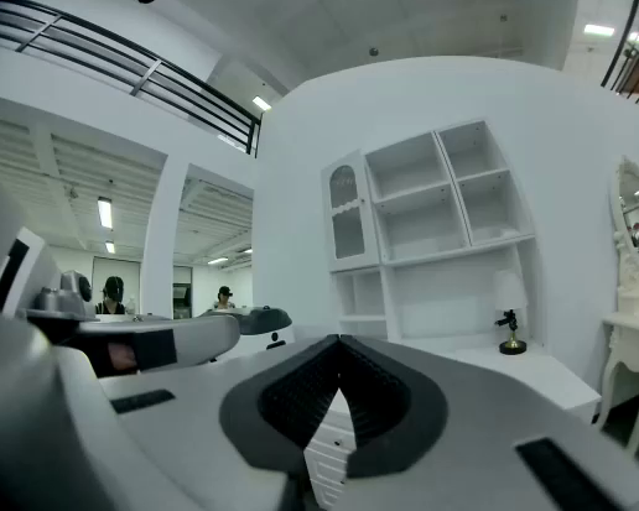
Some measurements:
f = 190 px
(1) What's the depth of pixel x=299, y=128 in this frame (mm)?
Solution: 1751mm
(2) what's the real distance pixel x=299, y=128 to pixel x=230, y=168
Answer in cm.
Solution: 87.9cm
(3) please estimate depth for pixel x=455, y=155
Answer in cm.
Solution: 80.7cm
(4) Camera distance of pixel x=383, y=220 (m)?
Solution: 0.999m
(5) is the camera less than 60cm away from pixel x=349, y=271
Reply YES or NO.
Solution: NO
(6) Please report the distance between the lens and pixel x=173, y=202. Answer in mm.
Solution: 1400mm
